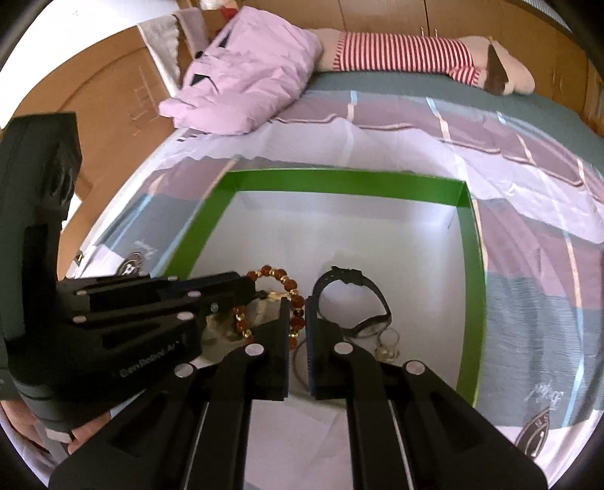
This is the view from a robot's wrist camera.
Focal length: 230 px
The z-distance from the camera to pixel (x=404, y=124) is 0.364 m.
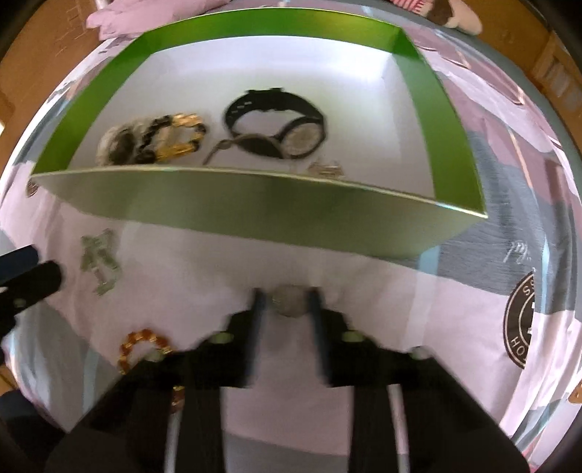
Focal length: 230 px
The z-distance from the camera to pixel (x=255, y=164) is 0.149 m.
